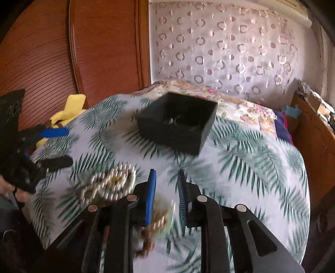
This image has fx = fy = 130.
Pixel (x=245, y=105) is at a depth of 102 centimeters.
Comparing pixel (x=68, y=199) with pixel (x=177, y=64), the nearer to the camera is pixel (x=68, y=199).
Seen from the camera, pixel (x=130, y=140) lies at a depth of 26 centimeters.
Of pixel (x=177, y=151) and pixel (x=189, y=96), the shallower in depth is pixel (x=177, y=151).
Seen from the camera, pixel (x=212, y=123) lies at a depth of 25 centimeters.
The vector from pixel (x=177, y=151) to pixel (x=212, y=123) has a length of 9 centimeters.
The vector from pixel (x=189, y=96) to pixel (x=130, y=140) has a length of 16 centimeters.
